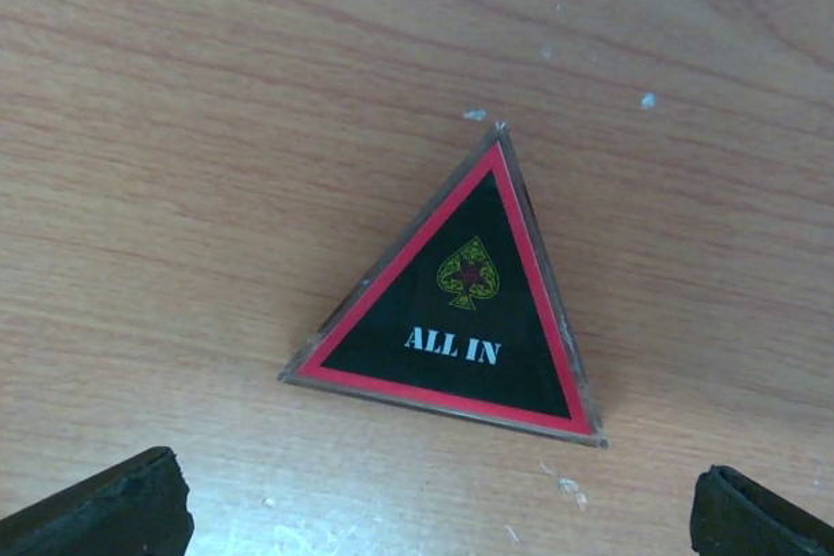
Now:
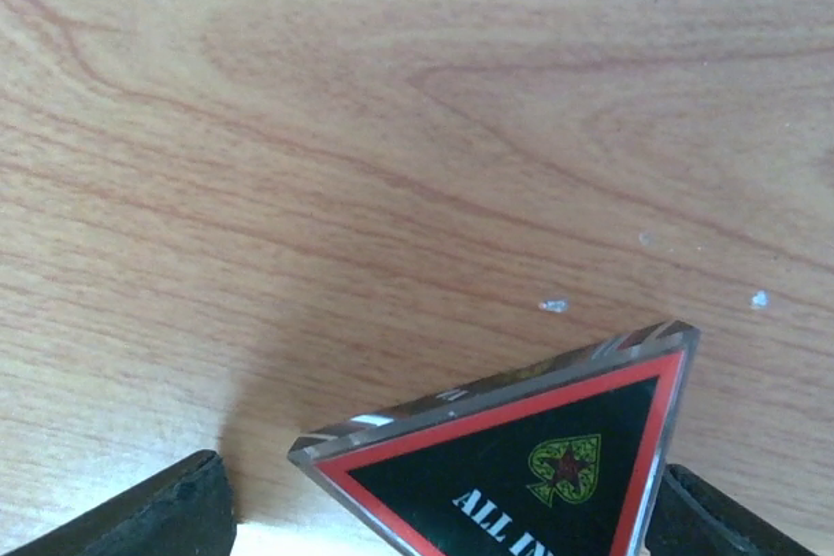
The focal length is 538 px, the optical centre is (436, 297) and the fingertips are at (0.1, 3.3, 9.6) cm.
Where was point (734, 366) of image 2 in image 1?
[631, 160]
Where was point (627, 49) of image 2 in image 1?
out of view
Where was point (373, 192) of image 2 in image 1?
[323, 28]
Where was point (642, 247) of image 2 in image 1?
[545, 61]
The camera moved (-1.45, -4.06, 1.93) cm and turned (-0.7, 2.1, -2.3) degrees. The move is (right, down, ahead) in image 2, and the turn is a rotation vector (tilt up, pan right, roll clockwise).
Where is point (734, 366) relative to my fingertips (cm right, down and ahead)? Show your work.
Same point in image 1: (631, 160)
Lens distortion: small
Corrected for the turn = (631, 160) rotated by (0.7, -2.1, 2.3) degrees = (615, 162)
Shift in y = 162 - 366 = -204 px
Pixels from centre = 162 - 297 = -135 px
Depth = (focal length × move down - pixels from centre × move ahead) / shift = (538 × (-4.06) - (-135) × 1.93) / (-204) = (-2184.28 - (-260.55)) / (-204) = -1923.73 / (-204) = 9.4 cm
Right of the camera = (x - centre x) × depth / focal length = (734 - 436) × 9.4 / 538 = 5.2 cm
Down from the camera = (y - centre y) × depth / focal length = (366 - 297) × 9.4 / 538 = 1.2 cm
Offset = (right, down, depth) - fingertips = (5.2, 1.2, 9.4) - (0.1, 3.3, 9.6) = (5.1, -2.1, -0.2) cm
Between the fingers? no
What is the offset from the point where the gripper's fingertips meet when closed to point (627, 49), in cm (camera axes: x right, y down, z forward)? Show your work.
Same point in image 1: out of view, so can't triangulate
Depth by eye ≈ 8.6 cm
Right of the camera = (x - centre x) × depth / focal length = (627 - 436) × 8.6 / 538 = 3.1 cm
Down from the camera = (y - centre y) × depth / focal length = (49 - 297) × 8.6 / 538 = -4.0 cm
Offset = (right, down, depth) - fingertips = (3.1, -4.0, 8.6) - (0.1, 3.3, 9.6) = (3.0, -7.3, -1.0) cm
Between the fingers? no
